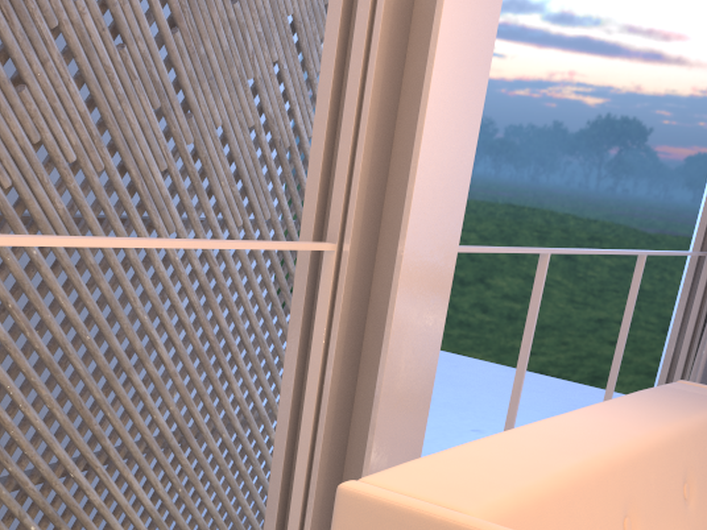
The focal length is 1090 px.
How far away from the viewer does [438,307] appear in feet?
5.03

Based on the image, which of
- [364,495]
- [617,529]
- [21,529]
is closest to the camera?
[364,495]

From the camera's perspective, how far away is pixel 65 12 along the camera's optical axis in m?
3.17

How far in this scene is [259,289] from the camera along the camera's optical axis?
4.30m

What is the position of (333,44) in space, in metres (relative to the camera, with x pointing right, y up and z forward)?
(-0.03, 0.25, 1.48)

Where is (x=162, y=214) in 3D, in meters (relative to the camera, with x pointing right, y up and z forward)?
(-0.61, 0.15, 3.68)

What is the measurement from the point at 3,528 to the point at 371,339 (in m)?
2.02

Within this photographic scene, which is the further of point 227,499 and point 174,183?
point 227,499

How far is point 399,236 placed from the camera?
1.51 meters

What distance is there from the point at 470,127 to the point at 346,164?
17 cm

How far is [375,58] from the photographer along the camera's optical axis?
1.45 meters

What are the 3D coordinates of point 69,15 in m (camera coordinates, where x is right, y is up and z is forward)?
(-0.76, 0.62, 3.20)

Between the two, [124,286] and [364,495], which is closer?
[364,495]

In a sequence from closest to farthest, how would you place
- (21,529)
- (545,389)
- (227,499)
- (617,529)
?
(617,529)
(21,529)
(227,499)
(545,389)

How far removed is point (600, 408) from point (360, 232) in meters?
0.38

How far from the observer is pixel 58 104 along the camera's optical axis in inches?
125

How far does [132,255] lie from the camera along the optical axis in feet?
11.7

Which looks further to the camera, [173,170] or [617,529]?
[173,170]

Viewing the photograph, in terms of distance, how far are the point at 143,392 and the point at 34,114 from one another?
100cm

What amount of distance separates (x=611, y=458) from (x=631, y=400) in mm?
341

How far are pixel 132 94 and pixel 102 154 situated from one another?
0.21 meters

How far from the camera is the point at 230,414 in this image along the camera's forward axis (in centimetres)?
425

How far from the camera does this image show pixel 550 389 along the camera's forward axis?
11.8m
